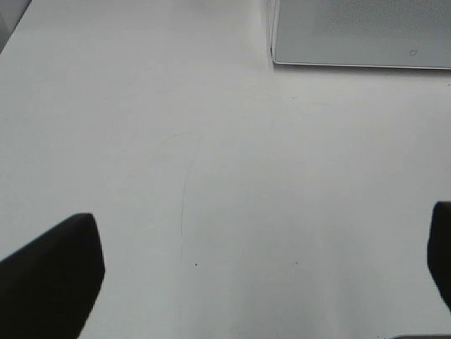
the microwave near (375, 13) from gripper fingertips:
426 mm
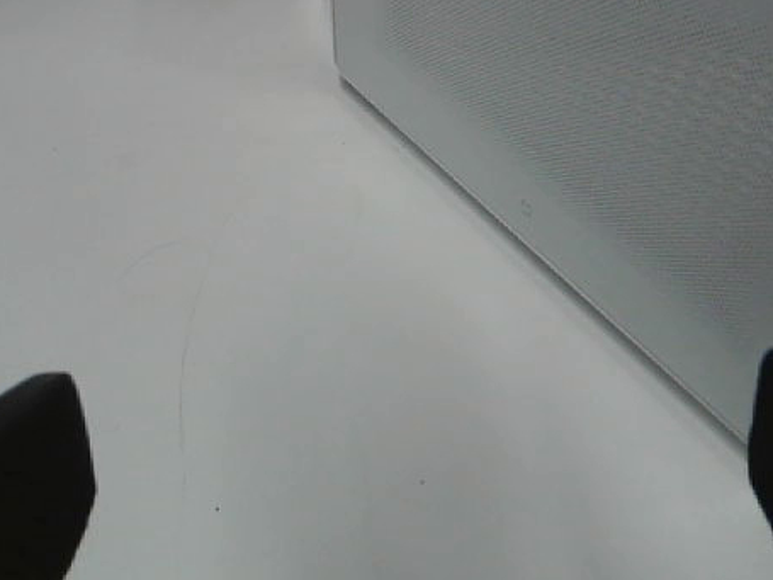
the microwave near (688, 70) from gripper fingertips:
232 mm
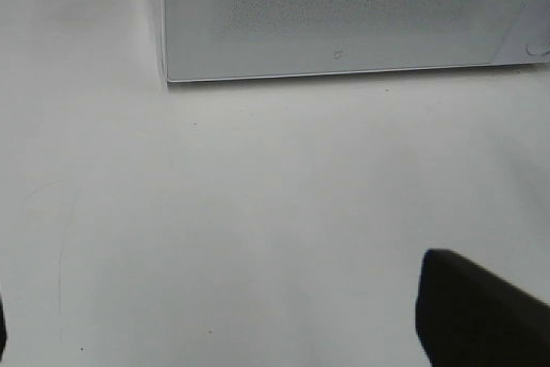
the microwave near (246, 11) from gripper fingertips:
413 mm
